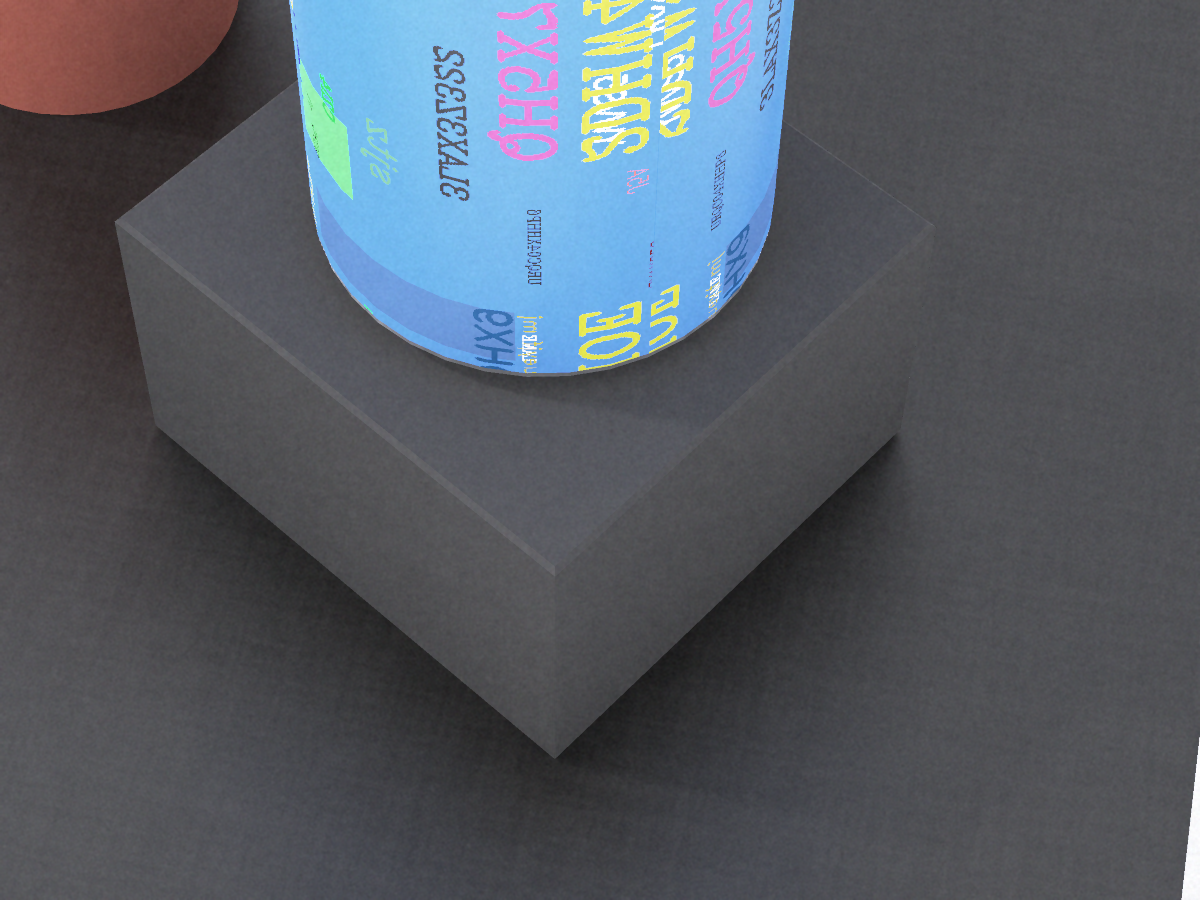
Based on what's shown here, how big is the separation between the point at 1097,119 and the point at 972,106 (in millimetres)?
21

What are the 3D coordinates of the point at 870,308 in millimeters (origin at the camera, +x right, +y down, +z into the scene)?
(39, -20, 428)

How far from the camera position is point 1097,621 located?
0.454 meters

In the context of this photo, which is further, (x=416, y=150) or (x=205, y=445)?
(x=205, y=445)

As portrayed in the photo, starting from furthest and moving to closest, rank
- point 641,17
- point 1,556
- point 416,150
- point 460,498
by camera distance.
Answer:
point 1,556 > point 460,498 > point 416,150 > point 641,17

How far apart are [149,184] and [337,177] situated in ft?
0.374

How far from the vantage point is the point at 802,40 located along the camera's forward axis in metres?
0.518

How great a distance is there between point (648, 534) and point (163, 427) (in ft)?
0.313

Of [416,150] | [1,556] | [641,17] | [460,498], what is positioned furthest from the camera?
[1,556]

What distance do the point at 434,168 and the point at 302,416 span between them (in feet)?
0.205

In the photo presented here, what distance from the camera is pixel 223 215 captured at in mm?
427

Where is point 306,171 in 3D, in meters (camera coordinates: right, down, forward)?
(-0.043, -0.040, 0.431)

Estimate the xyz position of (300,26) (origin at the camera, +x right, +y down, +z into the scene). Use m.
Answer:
(-0.038, -0.054, 0.378)

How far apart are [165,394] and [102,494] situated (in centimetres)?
2.0

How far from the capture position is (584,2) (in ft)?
1.128

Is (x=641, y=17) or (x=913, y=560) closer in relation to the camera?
(x=641, y=17)

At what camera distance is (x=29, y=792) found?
0.436m

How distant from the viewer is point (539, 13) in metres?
0.345

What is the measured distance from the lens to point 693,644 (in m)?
0.451

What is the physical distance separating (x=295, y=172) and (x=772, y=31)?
0.289 ft

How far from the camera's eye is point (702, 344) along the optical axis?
415 millimetres

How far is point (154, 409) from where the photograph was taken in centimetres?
46.6

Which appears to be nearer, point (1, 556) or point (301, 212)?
point (301, 212)
